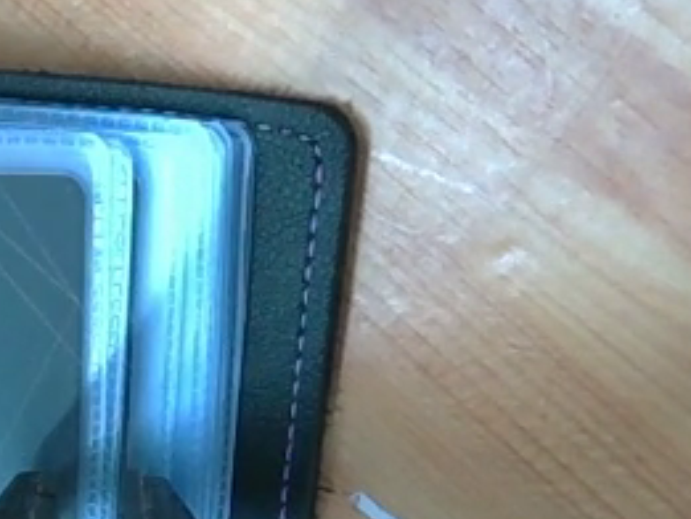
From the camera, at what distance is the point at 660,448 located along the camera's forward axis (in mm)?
124

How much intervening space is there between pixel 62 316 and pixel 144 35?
0.119ft

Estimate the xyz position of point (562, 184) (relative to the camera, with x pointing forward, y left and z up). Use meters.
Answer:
(0.122, -0.021, 0.007)

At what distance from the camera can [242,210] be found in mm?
131

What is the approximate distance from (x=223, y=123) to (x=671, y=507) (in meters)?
0.063

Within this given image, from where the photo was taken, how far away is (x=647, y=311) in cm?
12.1

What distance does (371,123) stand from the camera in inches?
5.12

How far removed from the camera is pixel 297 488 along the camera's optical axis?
0.141m

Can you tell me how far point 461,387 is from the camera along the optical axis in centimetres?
13.2

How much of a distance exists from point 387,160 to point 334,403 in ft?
0.100

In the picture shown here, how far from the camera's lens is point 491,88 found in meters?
0.124

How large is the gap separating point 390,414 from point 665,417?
3.0 centimetres

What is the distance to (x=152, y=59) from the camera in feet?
0.464

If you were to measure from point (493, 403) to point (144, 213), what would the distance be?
45 millimetres

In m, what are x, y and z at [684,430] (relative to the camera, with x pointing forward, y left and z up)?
(0.122, -0.033, -0.017)

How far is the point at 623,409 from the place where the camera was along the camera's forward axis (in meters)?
0.124

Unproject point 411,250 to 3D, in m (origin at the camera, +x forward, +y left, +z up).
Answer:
(0.131, -0.007, 0.001)
